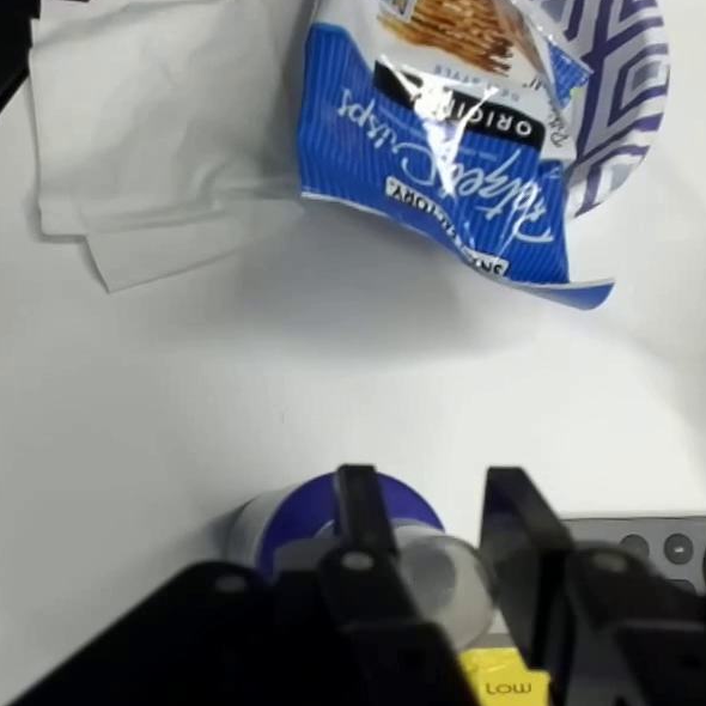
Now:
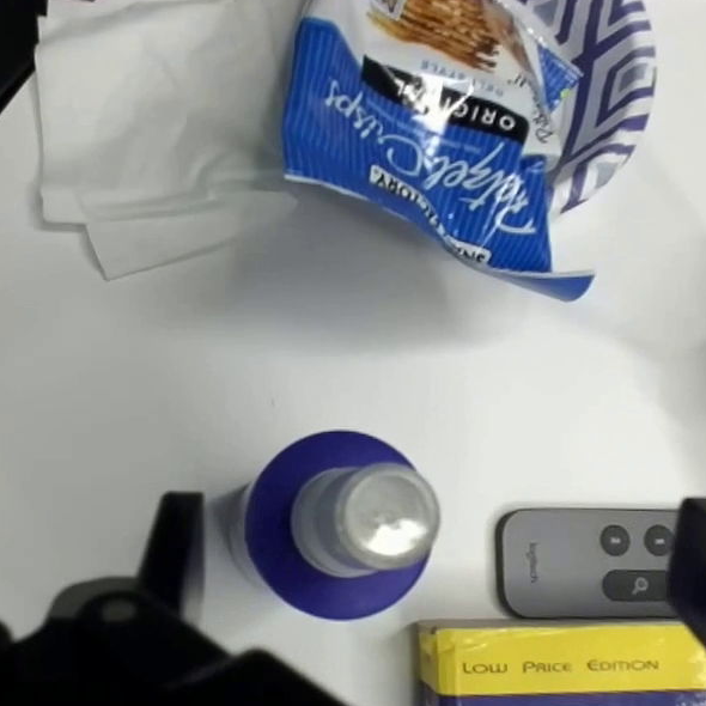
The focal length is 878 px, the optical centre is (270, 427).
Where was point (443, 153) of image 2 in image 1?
[458, 161]
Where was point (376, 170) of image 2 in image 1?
[391, 182]
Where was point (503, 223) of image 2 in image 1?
[520, 232]
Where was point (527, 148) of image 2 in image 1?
[543, 154]
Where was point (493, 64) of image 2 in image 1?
[507, 67]
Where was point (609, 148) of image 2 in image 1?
[623, 150]
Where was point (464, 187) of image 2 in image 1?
[480, 195]
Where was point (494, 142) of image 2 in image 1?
[511, 149]
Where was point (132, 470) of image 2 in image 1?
[139, 490]
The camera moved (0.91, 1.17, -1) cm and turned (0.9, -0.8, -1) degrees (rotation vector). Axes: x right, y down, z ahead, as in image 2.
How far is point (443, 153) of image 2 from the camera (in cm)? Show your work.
Match in image 1: (458, 161)
Lens distortion: small
With the camera's turn undone = (458, 161) rotated by (-0.9, 0.8, 1) degrees = (474, 179)
Parallax in x = 474 − 443 = 31 px
Pixels from centre = 474 − 270 = 204 px
Depth = (focal length × move right − pixels from centre × move ahead) ÷ parallax = (878 × 0.91 − 204 × (-1)) ÷ 31 = (798.98 − (-204)) ÷ 31 = 1002.98 ÷ 31 = 32.4 cm
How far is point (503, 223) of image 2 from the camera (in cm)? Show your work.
Match in image 1: (520, 232)
Lens distortion: small
With the camera's turn undone = (520, 232) rotated by (-0.9, 0.8, 1) degrees = (536, 250)
Parallax in x = 536 − 503 = 33 px
Pixels from centre = 536 − 270 = 266 px
Depth = (focal length × move right − pixels from centre × move ahead) ÷ parallax = (878 × 0.91 − 266 × (-1)) ÷ 33 = (798.98 − (-266)) ÷ 33 = 1064.98 ÷ 33 = 32.3 cm
